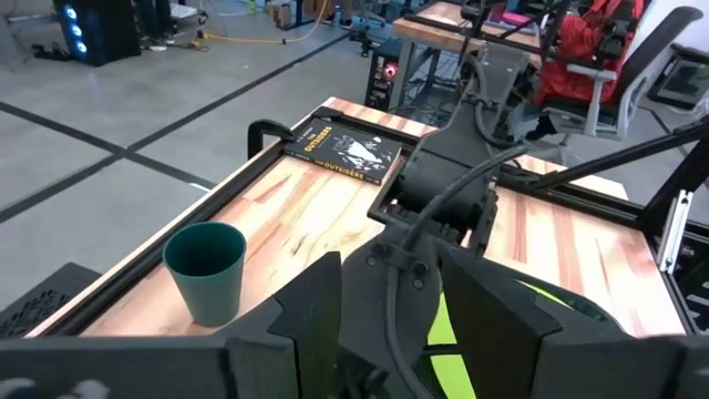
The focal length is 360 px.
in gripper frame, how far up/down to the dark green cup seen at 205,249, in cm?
Down: 13.7 centimetres
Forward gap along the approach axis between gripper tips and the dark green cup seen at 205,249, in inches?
Around 10.8 inches
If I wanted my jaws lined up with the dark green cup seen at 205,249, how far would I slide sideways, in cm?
Left: 18.8 centimetres
